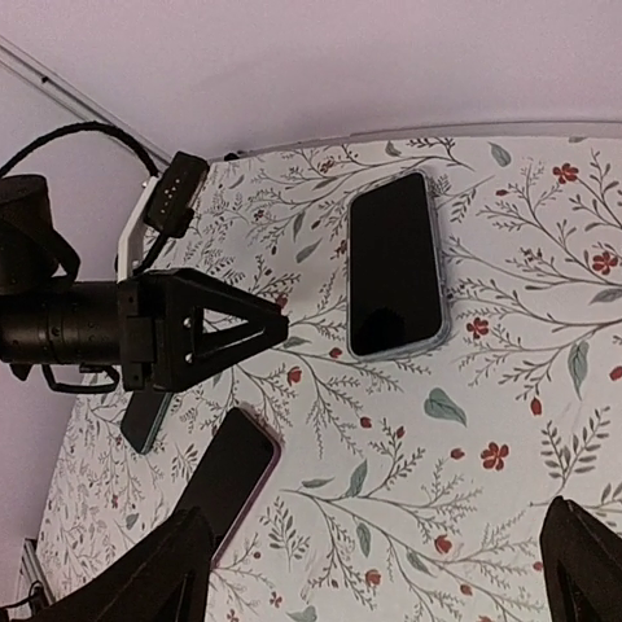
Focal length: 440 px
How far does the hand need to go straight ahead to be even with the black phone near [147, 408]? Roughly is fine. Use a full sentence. In the gripper's forward direction, the gap from the tips to the black phone near [147, 408] measures 282 millimetres.
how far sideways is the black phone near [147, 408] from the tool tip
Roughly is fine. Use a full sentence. In the left-right direction, the black phone near [147, 408] is displaced from the claw by 240 millimetres to the left.
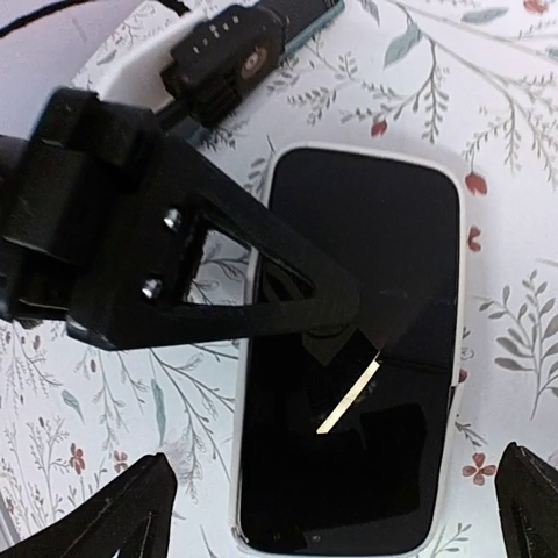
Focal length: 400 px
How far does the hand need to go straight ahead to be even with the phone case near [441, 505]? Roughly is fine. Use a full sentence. In the gripper's forward direction, the gap from the tips to the phone case near [441, 505] measures 13 millimetres.
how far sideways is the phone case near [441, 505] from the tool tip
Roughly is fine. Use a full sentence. In the left-right direction, the phone case near [441, 505] is displaced from the claw by 39 millimetres to the right.
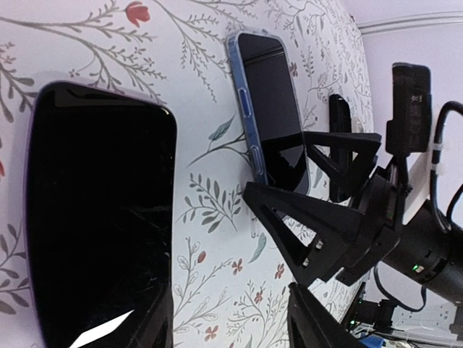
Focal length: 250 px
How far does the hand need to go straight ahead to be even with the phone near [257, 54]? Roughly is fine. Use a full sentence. In the gripper's forward direction, the gap from the tips to the phone near [257, 54] measures 132 millimetres.
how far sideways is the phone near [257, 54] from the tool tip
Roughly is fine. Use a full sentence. In the left-right direction, the phone near [257, 54] is displaced from the claw by 21 millimetres to the right.
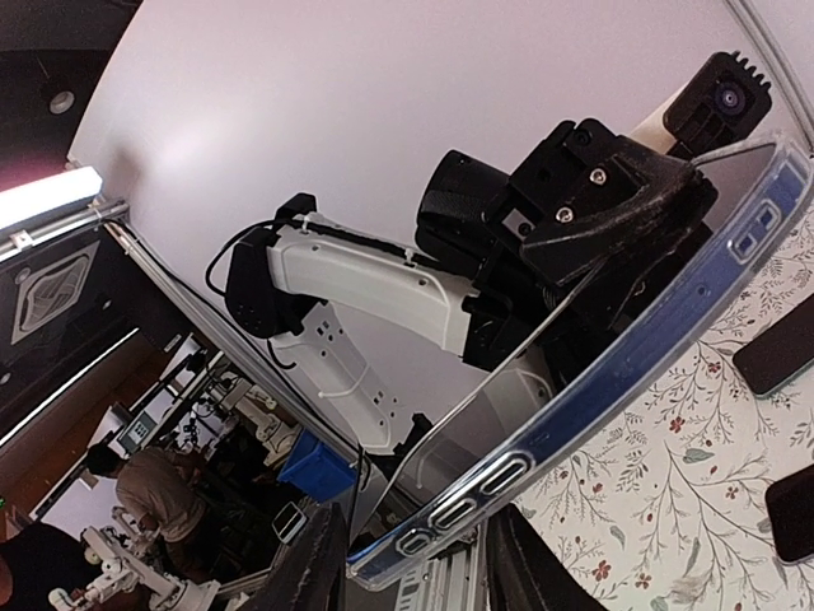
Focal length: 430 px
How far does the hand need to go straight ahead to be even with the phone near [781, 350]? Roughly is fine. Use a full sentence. In the gripper's forward direction, the gap from the tips to the phone near [781, 350] measures 192 millimetres.
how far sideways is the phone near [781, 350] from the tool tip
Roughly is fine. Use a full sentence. In the left-right direction, the phone near [781, 350] is displaced from the claw by 352 millimetres to the right.
